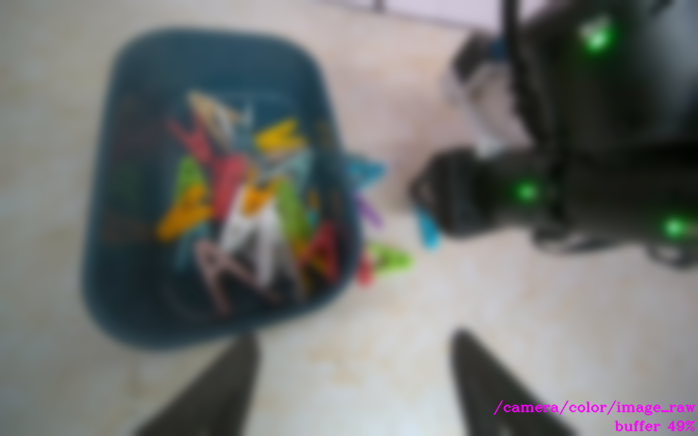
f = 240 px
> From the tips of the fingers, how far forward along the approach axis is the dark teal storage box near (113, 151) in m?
0.099 metres
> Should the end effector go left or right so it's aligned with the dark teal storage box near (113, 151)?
left
